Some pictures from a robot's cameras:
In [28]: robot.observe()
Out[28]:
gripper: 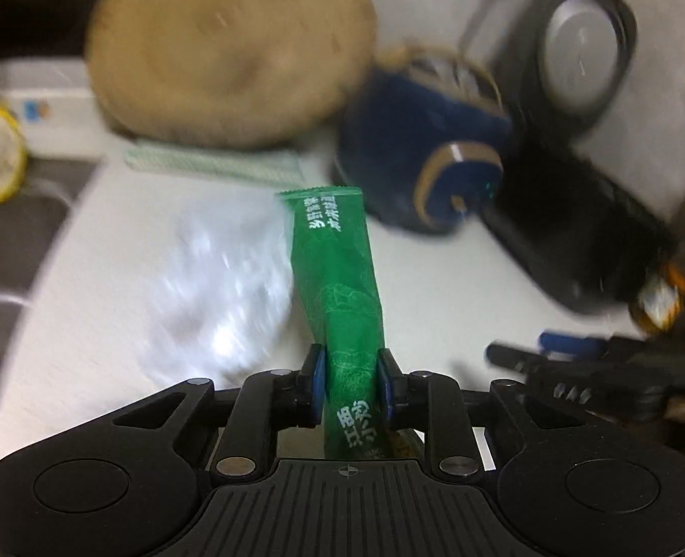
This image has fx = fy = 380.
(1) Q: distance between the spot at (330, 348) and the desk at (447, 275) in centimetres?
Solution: I'd say 30.8 cm.
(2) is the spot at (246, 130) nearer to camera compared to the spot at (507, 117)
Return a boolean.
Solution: False
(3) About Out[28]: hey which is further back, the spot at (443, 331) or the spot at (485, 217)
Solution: The spot at (485, 217) is the more distant one.
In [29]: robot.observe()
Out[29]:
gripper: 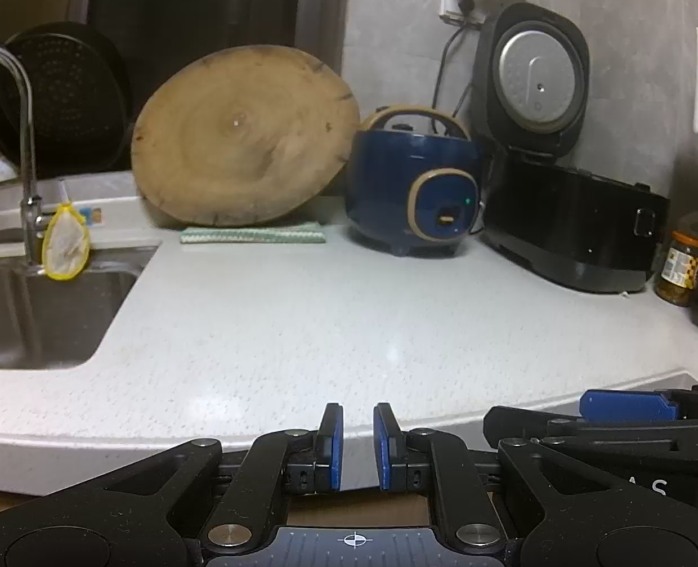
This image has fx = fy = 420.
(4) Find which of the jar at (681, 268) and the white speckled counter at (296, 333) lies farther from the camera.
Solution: My answer is the jar.
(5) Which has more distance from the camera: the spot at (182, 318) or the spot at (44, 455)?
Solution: I think the spot at (182, 318).
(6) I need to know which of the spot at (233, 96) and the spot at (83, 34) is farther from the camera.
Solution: The spot at (233, 96), I'd say.
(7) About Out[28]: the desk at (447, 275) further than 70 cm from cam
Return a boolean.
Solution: False
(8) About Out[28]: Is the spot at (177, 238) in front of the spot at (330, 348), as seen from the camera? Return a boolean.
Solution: False
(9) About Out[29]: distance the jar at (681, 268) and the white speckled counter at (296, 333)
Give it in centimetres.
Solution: About 62.0 cm.
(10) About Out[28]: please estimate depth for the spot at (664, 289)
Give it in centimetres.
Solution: Depth: 46.1 cm.
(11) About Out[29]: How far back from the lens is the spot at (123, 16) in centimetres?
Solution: Somewhere near 65.2 cm.
